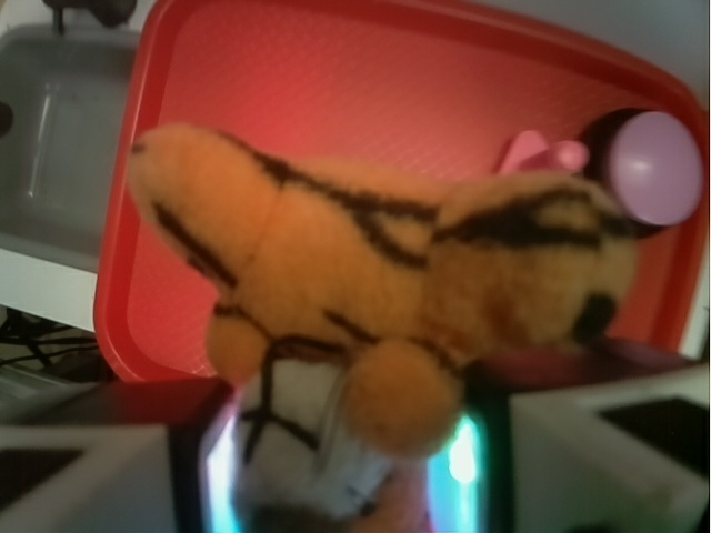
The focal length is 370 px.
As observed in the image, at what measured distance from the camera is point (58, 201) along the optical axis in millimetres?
299

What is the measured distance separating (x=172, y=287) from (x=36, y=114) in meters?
0.212

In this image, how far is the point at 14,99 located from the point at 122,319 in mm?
229

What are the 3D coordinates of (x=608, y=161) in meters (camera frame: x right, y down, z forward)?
(0.162, -0.066, 0.208)

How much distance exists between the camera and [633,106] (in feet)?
0.765

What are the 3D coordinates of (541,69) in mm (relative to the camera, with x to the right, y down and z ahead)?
(138, -137, 235)

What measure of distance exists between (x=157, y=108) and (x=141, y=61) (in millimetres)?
31

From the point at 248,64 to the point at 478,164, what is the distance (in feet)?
0.560

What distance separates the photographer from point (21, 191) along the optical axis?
0.990ft

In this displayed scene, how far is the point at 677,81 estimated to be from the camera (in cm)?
21.6

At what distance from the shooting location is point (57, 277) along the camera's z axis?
0.272 metres

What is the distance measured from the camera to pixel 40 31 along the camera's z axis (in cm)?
27.3

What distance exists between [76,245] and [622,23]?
42.0cm

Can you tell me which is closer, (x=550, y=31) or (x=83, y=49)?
(x=550, y=31)

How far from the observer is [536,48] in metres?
0.227

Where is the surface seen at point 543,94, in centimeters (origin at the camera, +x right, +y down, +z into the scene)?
(13.9, -11.9, 23.6)

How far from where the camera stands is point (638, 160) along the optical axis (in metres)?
0.201

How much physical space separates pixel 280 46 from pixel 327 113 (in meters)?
0.057

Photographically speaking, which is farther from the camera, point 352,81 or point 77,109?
point 77,109

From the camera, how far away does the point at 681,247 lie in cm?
23.6
